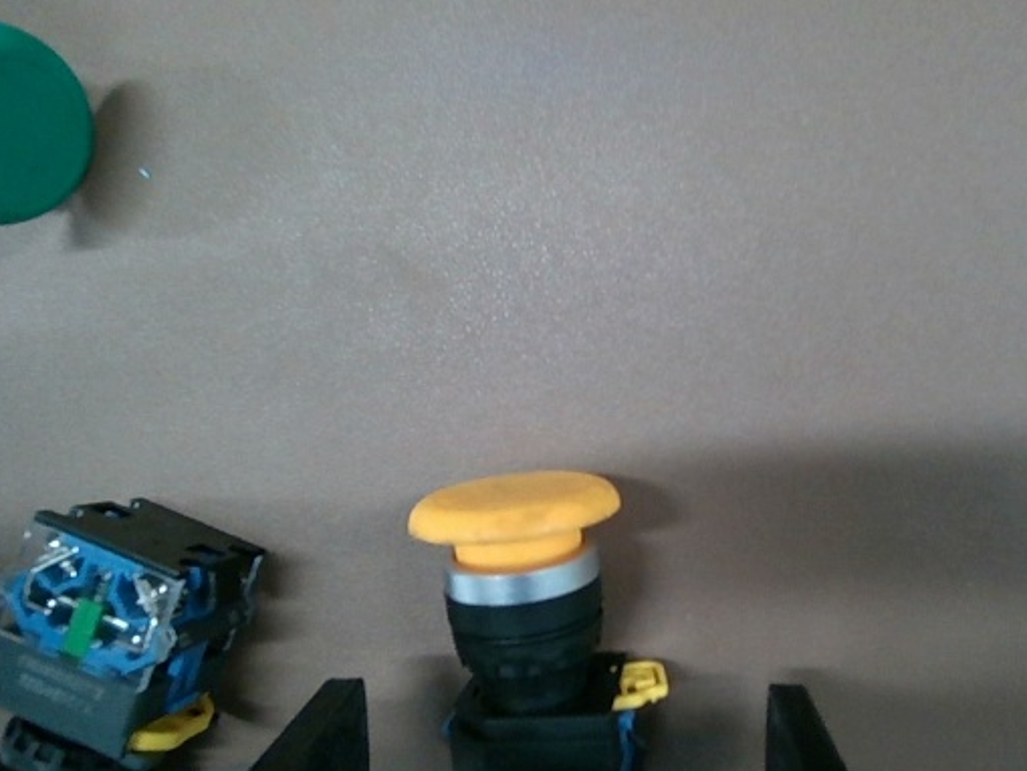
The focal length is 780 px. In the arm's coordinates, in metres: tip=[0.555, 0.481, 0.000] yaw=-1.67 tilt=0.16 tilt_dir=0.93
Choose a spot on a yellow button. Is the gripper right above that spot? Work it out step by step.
Yellow button: pixel (517, 626)
Where the gripper would land: (573, 709)
Gap right in the picture ≈ -0.004 m
Gap up in the picture ≈ 0.025 m
Picture right, in the arm's axes = (cos(yaw), sin(yaw)) = (cos(-1.67), sin(-1.67)) = (-0.099, -0.995)
Picture up, in the arm's axes = (-sin(yaw), cos(yaw)) = (0.995, -0.099)
Move = gap right * picture right + gap up * picture up = -0.004 * (-0.099, -0.995) + 0.025 * (0.995, -0.099) = (0.025, 0.002) m
Target = tip + move = (0.555, 0.481) + (0.025, 0.002) = (0.580, 0.483) m
Length of the move = sqrt(0.025^2 + 0.002^2) = 0.025 m
Lined up (within 0.02 m)? 0.025 >= 0.02, so no
